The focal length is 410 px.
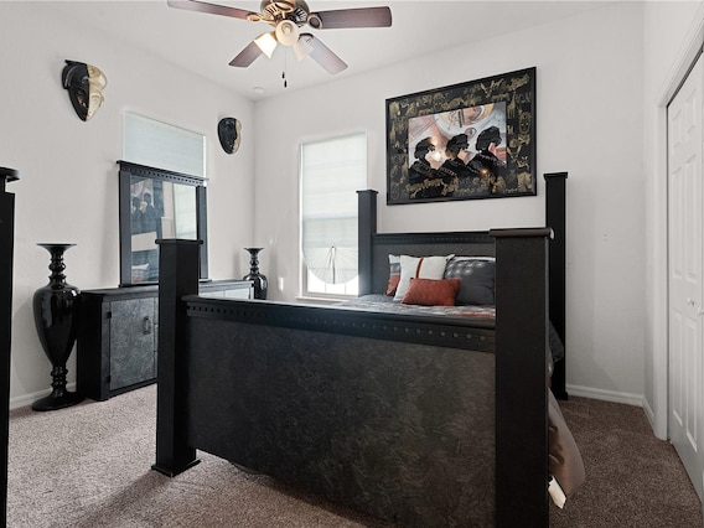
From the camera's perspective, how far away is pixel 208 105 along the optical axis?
4.54 meters

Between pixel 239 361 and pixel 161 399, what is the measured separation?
0.55m

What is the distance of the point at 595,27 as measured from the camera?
323 cm

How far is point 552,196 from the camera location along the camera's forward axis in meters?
3.22

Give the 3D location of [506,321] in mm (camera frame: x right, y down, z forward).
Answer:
(459, 171, 1222)

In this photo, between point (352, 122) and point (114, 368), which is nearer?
point (114, 368)

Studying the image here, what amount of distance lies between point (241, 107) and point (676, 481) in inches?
200

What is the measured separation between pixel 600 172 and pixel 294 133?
10.5 ft

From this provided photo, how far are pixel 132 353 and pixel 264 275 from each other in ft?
6.13

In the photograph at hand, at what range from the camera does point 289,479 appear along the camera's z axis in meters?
1.71

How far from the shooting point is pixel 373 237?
4053 millimetres

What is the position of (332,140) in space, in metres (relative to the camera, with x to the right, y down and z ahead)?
(-0.21, -1.38, 4.61)

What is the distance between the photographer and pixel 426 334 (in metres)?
1.38

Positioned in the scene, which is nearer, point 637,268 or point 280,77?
point 637,268

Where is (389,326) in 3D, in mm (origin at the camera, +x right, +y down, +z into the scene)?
(134, 221, 1453)

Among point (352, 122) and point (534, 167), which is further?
point (352, 122)

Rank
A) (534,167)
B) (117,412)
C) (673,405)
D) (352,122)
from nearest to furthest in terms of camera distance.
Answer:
1. (673,405)
2. (117,412)
3. (534,167)
4. (352,122)

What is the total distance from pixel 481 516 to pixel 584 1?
362 centimetres

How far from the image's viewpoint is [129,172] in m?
3.68

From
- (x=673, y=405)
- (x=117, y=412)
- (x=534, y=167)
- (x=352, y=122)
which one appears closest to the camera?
(x=673, y=405)

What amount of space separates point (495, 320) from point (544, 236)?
0.95 ft

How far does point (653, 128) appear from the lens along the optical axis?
106 inches

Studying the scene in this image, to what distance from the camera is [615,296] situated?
10.3 feet
